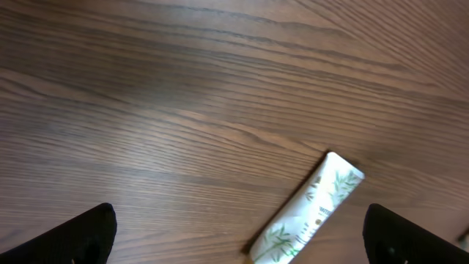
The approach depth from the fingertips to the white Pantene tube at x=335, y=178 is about 183 mm.
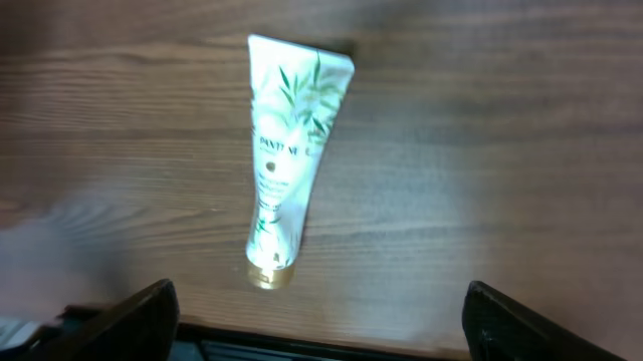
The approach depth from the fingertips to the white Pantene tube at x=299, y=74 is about 143 mm.
